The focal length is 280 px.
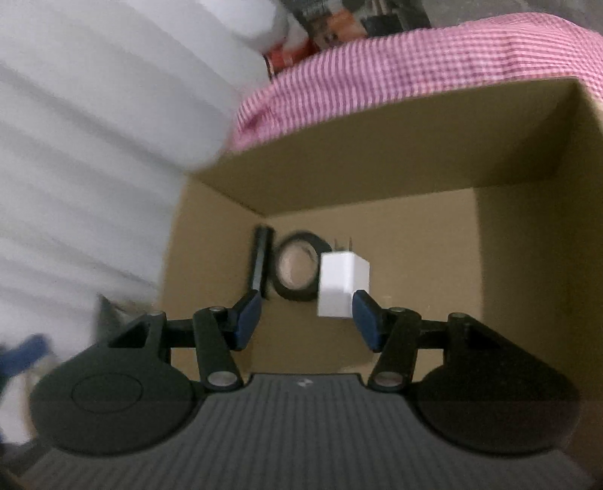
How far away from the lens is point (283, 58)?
1109 mm

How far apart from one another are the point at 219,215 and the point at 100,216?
3.067 ft

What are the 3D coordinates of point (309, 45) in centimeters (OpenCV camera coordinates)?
(1.9, -82.4, 104.4)

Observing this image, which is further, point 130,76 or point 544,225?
point 130,76

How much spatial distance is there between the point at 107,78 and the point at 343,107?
1.07 meters

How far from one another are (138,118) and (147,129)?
0.224 feet

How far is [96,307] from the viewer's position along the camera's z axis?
876 mm

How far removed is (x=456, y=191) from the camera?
9.67 inches

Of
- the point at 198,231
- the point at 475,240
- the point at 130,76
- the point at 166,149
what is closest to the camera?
the point at 475,240

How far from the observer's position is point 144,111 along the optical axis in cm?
98.8

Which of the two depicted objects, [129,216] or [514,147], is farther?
[129,216]

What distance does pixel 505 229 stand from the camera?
20.9 cm

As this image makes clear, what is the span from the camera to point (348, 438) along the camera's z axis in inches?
1.57

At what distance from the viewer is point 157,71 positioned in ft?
3.12

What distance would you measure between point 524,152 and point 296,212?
25.2 centimetres

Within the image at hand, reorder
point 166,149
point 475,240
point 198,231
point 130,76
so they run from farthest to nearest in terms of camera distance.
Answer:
point 166,149, point 130,76, point 198,231, point 475,240

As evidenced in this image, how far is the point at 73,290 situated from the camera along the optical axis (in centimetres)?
79.3

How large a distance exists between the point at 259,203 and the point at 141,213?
995 millimetres

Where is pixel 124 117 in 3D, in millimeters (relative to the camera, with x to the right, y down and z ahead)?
(-751, -482, 926)

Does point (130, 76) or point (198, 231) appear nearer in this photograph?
point (198, 231)

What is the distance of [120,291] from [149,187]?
464 millimetres

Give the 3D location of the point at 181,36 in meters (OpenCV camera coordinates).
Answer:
(-0.598, -0.945, 1.012)

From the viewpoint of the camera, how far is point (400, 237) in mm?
266
